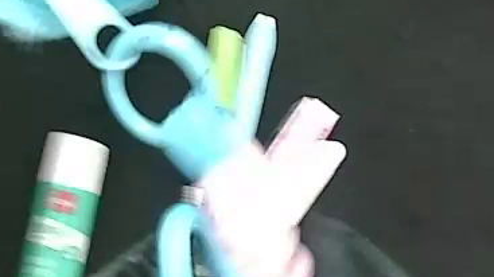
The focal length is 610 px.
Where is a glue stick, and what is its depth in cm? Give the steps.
Location: (57, 225)
Edge pixels: (28, 227), (91, 241)
Size in the image = sqrt((91 - 28)^2 + (241 - 227)^2) = 65 px
Real size ≈ 2.8 cm
Distance from the camera = focal length * real size / size in the image = 610 * 2.8 / 65 = 26.3 cm
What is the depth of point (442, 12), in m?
0.358
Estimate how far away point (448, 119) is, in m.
0.346
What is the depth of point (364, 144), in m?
0.326
